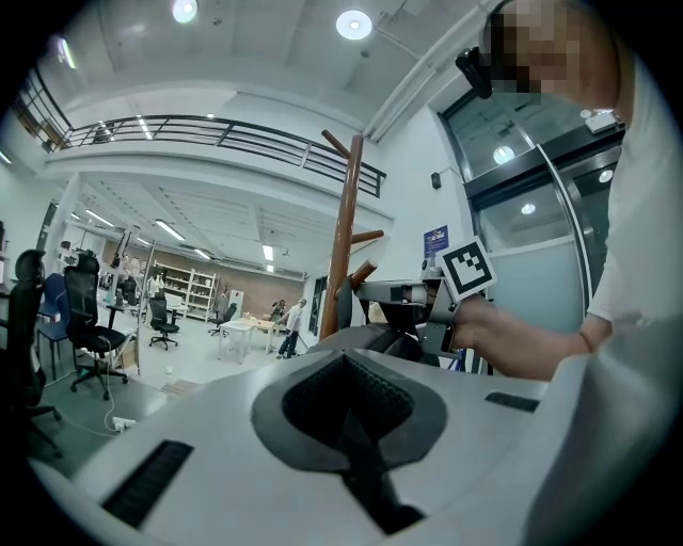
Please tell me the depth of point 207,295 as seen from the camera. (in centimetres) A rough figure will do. 474 centimetres
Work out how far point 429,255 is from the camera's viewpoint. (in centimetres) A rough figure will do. 158 centimetres
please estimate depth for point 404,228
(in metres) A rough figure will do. 2.02 metres
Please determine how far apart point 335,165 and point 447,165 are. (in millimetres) 1665 millimetres
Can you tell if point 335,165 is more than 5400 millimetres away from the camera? nope
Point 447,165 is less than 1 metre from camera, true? nope
